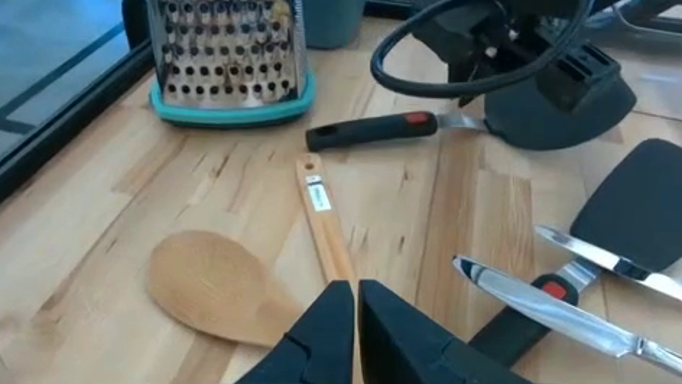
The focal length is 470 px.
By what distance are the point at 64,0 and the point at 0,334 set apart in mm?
3258

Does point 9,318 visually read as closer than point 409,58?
Yes

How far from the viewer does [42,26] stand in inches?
101.74

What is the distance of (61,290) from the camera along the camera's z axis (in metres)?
0.295

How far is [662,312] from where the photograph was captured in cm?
31.0

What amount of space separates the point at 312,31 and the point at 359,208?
0.275 metres

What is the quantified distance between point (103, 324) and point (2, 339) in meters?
0.059

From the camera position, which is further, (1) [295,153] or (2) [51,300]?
(1) [295,153]

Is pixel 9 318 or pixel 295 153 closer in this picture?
pixel 9 318

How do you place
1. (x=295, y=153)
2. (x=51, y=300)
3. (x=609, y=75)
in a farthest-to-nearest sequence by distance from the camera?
(x=295, y=153) → (x=609, y=75) → (x=51, y=300)

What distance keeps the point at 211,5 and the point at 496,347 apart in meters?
0.321

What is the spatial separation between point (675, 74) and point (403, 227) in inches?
16.48

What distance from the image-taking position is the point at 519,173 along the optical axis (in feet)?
1.351

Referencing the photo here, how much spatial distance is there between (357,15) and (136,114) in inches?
11.15

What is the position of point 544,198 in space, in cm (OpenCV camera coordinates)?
(16.4, 0.6, 38.9)

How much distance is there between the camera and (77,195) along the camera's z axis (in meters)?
0.363

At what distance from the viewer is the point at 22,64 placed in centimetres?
225.1

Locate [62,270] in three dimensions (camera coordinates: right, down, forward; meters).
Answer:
(-0.191, 0.054, 0.307)

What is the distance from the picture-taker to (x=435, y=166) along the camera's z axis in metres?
0.413

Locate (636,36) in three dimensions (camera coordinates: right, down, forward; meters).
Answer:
(0.359, -0.188, 0.598)

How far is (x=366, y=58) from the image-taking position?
0.561 meters

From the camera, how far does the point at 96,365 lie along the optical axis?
0.258 metres

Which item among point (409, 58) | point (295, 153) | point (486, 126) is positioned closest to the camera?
point (295, 153)
